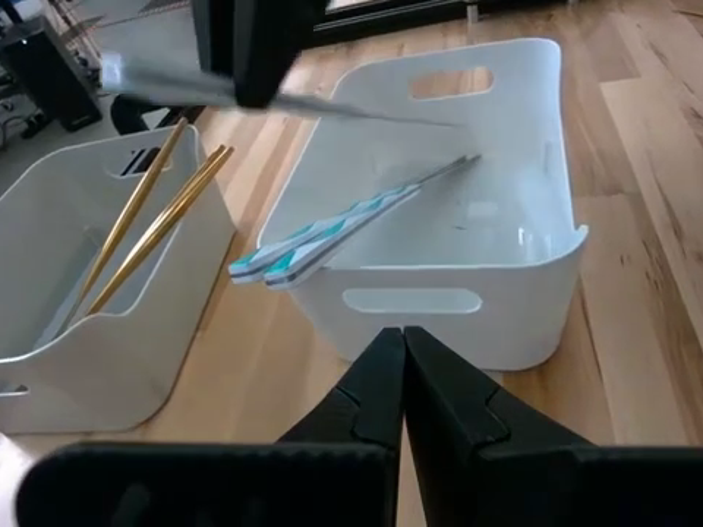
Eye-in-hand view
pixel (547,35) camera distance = 46.8 cm
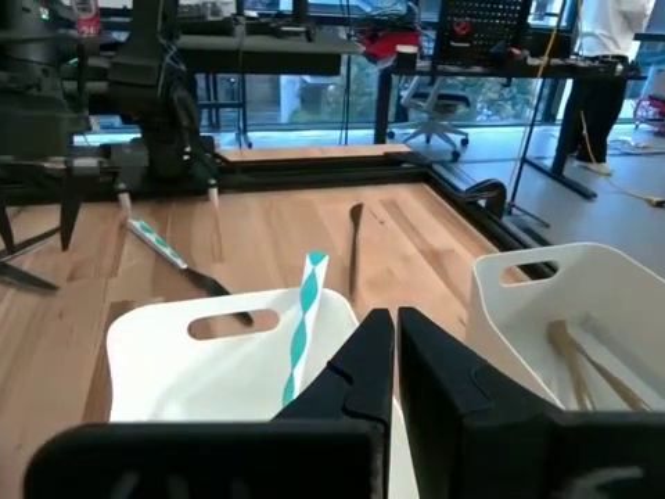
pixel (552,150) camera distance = 337.5 cm
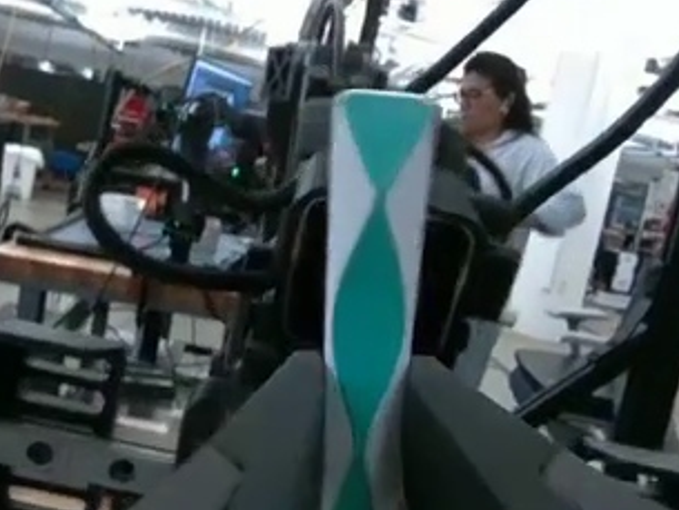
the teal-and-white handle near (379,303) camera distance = 9.5 cm
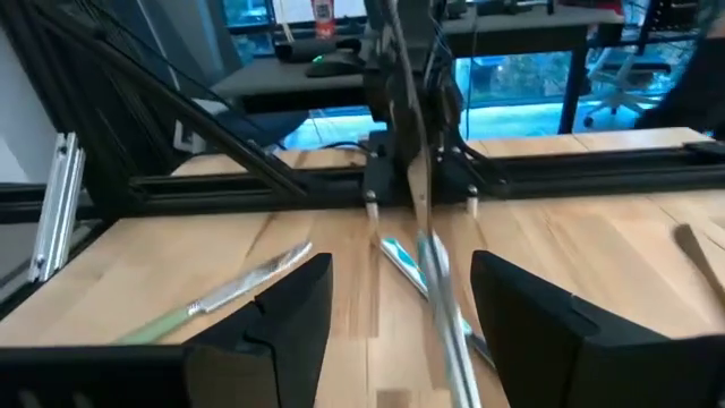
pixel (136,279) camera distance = 33.6 cm
